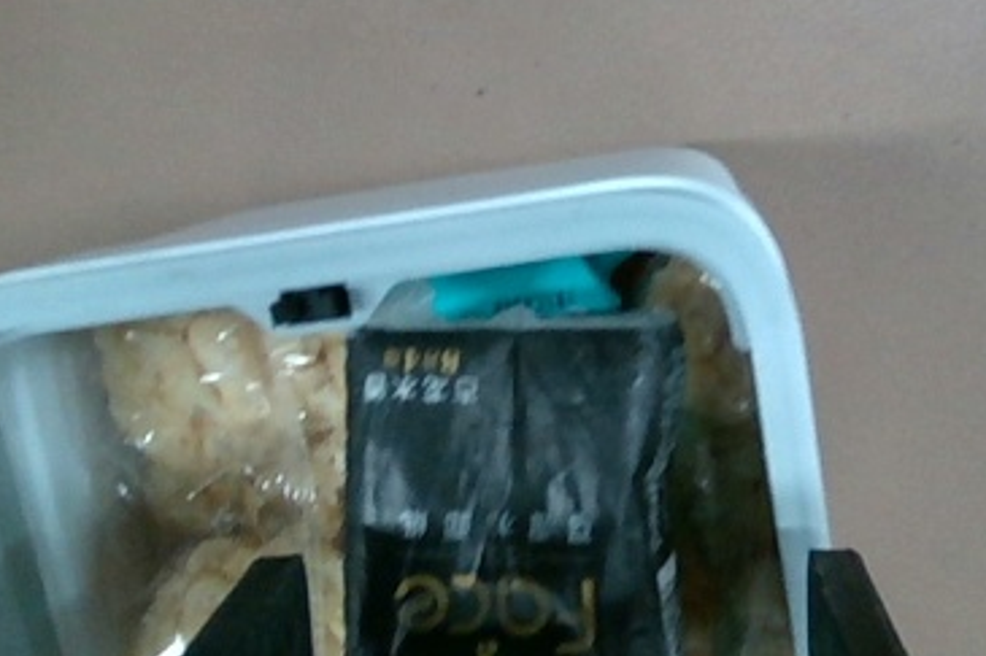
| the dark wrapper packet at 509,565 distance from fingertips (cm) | 1 |
